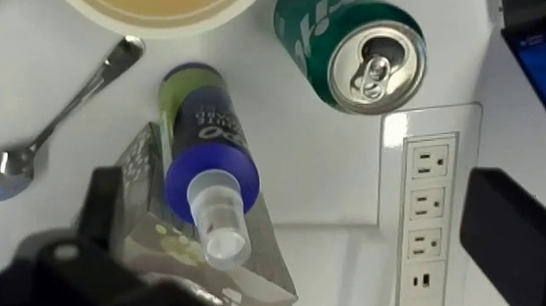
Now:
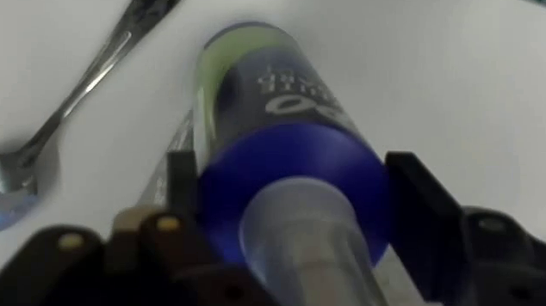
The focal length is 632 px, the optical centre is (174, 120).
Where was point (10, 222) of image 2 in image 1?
[10, 195]
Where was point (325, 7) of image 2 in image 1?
[227, 70]
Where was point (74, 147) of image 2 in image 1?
[59, 148]
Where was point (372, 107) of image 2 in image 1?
[253, 132]
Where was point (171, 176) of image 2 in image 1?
on the gripper
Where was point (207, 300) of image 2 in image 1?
on the gripper
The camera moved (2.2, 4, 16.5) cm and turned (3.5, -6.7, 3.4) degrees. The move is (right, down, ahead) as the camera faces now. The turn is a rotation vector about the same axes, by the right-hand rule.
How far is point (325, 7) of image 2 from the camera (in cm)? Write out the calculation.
Match in image 1: (227, 70)
Lens distortion: small
Without the rotation = (227, 70) rotated by (-3.5, 6.7, -3.4) degrees = (300, 103)
Disparity in y = 103 - 7 = 96 px
Pixels from centre = 103 - 120 = -17 px
Depth = (focal length * move down - pixels from centre * move ahead) / disparity = (632 * 4 - (-17) * 16.5) / 96 = (2528 - (-280.5)) / 96 = 2808.5 / 96 = 29.3 cm
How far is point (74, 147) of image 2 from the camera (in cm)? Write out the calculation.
Match in image 1: (59, 148)
Lens distortion: small
Without the rotation = (59, 148) rotated by (-3.5, 6.7, -3.4) degrees = (137, 191)
Disparity in x = 137 - 74 = 63 px
Pixels from centre = 137 - 174 = -37 px
Depth = (focal length * move right - pixels from centre * move ahead) / disparity = (632 * 2.2 - (-37) * 16.5) / 63 = (1390.4 - (-610.5)) / 63 = 2000.9 / 63 = 31.8 cm
